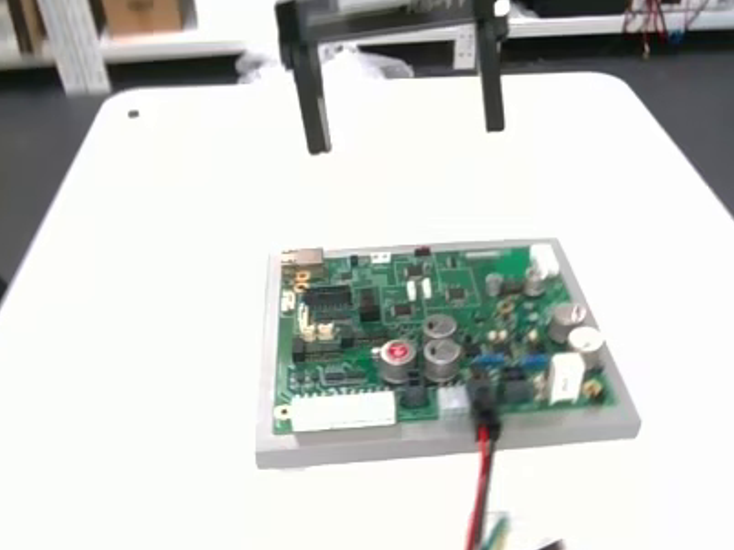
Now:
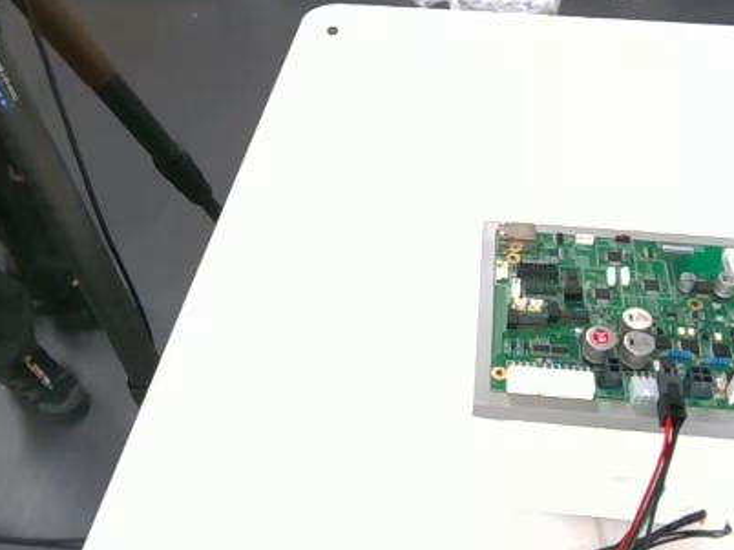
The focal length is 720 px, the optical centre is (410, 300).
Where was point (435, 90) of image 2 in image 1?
[243, 157]
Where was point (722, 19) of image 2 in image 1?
hidden
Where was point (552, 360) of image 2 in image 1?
[346, 388]
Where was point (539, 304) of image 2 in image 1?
[330, 329]
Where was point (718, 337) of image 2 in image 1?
[532, 335]
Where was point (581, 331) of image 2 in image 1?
[378, 350]
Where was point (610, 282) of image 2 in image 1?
[411, 296]
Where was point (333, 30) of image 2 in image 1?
[133, 113]
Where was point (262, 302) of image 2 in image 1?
[41, 395]
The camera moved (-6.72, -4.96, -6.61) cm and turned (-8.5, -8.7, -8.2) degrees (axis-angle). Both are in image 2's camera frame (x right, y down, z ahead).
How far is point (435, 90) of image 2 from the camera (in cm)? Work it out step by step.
Same point in image 1: (243, 157)
Lens distortion: small
With the camera's turn undone = (243, 157) rotated by (8.5, 8.7, 8.2) degrees = (380, 31)
Parallax in y = 31 - 90 = -59 px
Pixels from centre = 31 - 300 = -269 px
Depth = (focal length * move down - pixels from centre * move ahead) / parallax = (720 * (-4.96) - (-269) * (-6.61)) / (-59) = (-3571.2 - 1778.09) / (-59) = -5349.29 / (-59) = 90.7 cm
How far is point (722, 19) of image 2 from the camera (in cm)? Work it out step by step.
Same point in image 1: hidden, so can't triangulate
Depth by eye ~ 252.5 cm
